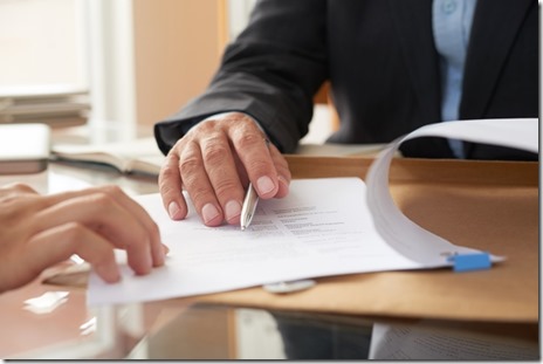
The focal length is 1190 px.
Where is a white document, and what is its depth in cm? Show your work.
Position in the image: (306, 232)
Edge pixels: (88, 299), (537, 148)
Size in the image = √((537 - 88)² + (299 - 148)²) = 474 px
True size ≈ 36.6 cm
Depth = focal length · true size / size in the image = 1190 · 36.6 / 474 = 91.9 cm
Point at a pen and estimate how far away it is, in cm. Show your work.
Position in the image: (248, 206)
Edge pixels: (243, 229), (252, 184)
Size in the image = √((252 - 243)² + (229 - 184)²) = 46 px
True size ≈ 3.9 cm
Depth = focal length · true size / size in the image = 1190 · 3.9 / 46 = 100.9 cm
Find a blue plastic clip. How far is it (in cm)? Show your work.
Position in the image: (471, 261)
Edge pixels: (447, 260), (490, 261)
Size in the image = √((490 - 447)² + (261 - 260)²) = 43 px
True size ≈ 3.1 cm
Depth = focal length · true size / size in the image = 1190 · 3.1 / 43 = 85.8 cm
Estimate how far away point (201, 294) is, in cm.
83.0
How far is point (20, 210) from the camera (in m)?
0.903
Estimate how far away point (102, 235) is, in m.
0.884
